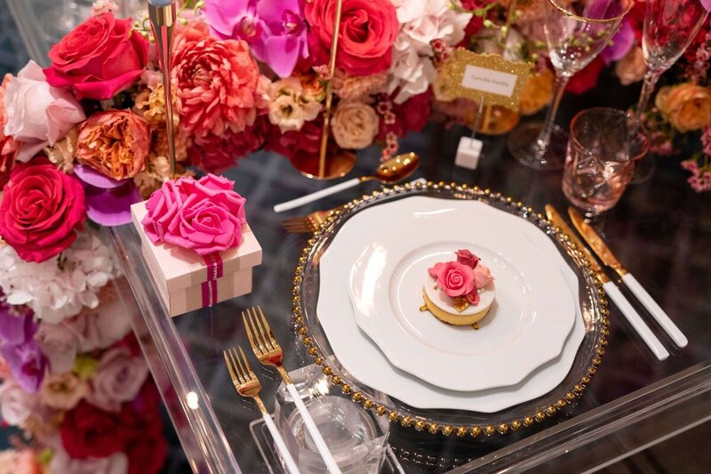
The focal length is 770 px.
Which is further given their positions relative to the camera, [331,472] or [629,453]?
[629,453]

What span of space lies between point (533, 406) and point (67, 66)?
755 millimetres

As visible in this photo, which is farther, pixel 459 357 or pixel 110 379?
pixel 110 379

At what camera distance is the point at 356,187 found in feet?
4.02

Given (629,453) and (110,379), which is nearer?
(629,453)

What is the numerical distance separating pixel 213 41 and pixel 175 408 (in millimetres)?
526

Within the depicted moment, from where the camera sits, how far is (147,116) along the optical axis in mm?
1104

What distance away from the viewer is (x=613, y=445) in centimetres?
103

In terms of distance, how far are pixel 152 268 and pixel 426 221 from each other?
1.27 feet

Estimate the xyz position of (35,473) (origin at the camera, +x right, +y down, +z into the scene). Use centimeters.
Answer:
(-51, 38, 123)

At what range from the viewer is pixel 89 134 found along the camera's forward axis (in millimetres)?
1070

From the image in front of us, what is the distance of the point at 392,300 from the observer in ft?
3.31

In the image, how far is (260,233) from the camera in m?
1.16

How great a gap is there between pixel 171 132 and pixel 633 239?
0.73m

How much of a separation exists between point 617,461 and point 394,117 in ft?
2.05

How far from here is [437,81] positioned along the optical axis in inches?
50.4

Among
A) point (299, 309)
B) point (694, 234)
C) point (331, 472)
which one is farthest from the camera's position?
point (694, 234)

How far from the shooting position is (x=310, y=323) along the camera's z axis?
3.23ft

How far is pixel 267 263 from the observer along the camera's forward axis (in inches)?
44.1

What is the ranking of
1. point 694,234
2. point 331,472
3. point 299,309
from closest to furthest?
point 331,472 < point 299,309 < point 694,234

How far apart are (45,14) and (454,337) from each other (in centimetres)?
104

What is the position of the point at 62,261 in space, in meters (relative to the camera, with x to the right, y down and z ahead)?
(-0.44, 0.04, 1.14)

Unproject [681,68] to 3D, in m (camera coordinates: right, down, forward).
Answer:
(0.57, -0.29, 1.33)
